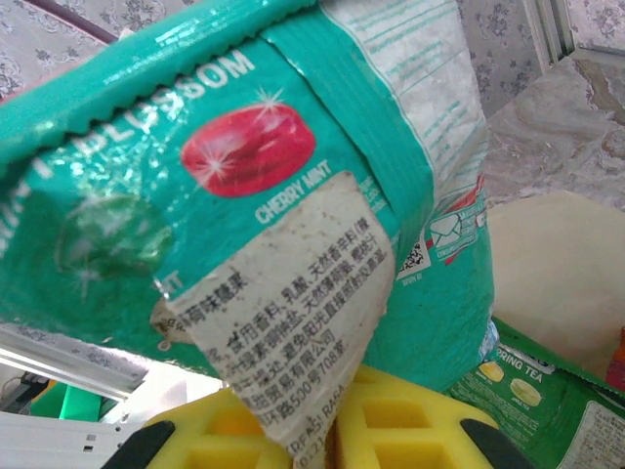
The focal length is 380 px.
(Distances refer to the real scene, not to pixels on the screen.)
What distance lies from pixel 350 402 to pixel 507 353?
0.219 metres

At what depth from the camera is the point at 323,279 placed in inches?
2.23

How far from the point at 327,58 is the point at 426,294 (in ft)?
0.207

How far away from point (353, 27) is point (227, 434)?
72 millimetres

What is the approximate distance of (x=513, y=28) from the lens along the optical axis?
604 millimetres

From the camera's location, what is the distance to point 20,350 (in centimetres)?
63.2

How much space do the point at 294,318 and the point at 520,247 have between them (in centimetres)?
19.9

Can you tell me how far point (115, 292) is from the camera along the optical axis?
4.9 cm

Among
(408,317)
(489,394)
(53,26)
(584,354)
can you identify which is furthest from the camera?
(53,26)

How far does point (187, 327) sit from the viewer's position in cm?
4.6

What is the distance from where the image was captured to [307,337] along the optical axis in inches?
2.17

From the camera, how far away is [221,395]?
0.238 feet

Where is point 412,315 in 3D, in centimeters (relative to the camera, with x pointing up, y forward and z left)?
(-2.0, 9.6, -2.5)

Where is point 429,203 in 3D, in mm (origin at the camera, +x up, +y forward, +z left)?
(6, 77, -23)

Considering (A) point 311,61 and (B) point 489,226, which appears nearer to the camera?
(A) point 311,61

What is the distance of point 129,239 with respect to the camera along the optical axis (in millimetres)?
45

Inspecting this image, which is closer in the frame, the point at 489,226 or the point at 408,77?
the point at 408,77
